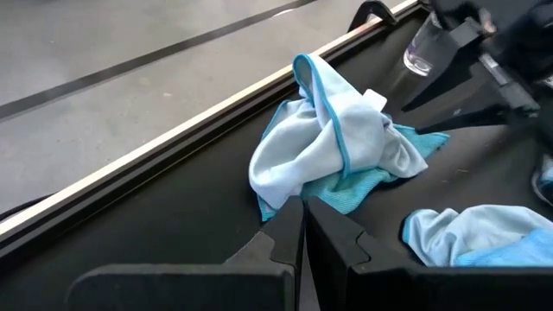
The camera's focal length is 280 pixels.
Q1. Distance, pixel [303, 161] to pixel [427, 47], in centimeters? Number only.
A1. 35.5

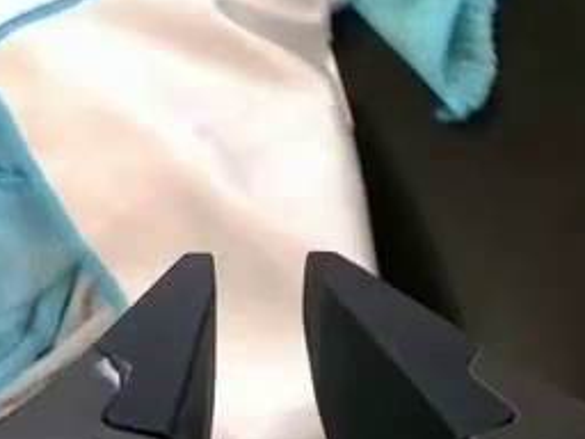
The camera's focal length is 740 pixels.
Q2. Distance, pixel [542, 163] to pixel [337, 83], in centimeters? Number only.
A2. 7.7

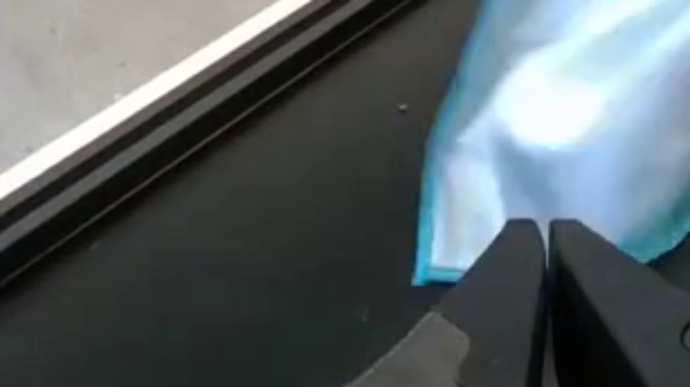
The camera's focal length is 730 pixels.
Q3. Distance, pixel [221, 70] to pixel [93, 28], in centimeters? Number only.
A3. 117.1

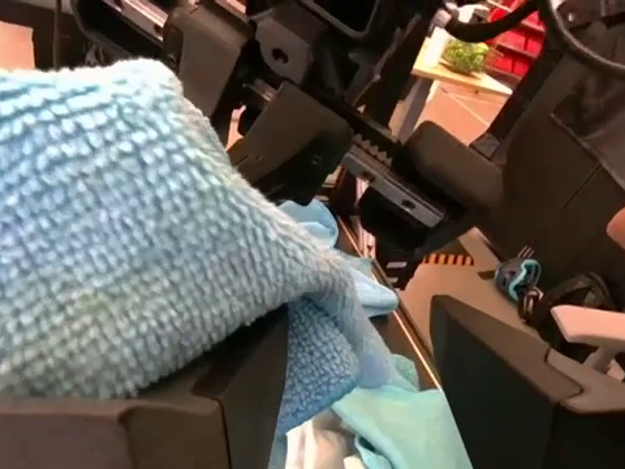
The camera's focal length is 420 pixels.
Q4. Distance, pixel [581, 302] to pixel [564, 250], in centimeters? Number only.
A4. 33.5

